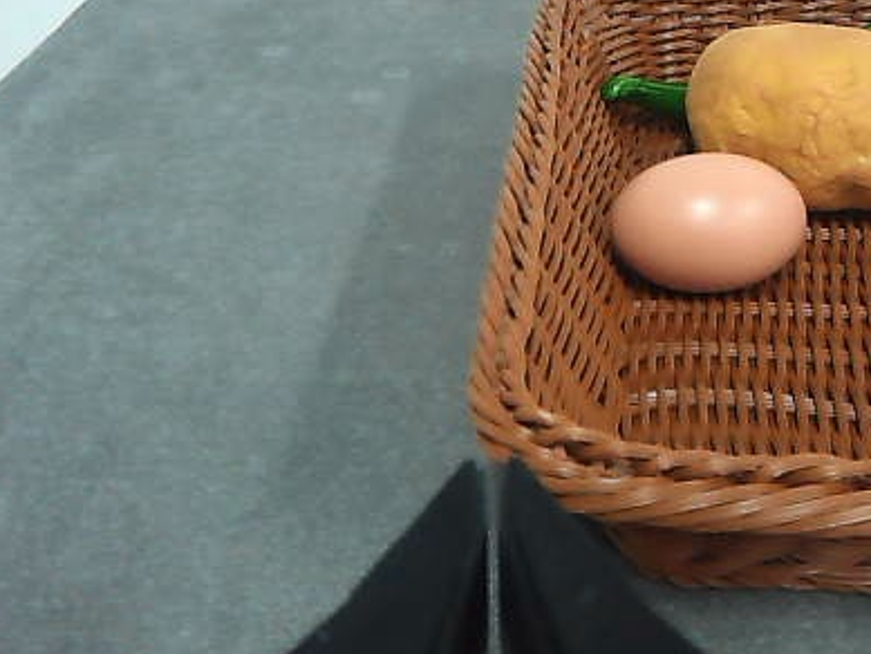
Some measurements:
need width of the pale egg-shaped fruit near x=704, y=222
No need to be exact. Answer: Approximately 6 centimeters.
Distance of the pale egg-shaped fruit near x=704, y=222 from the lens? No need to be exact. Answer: Approximately 30 centimeters.
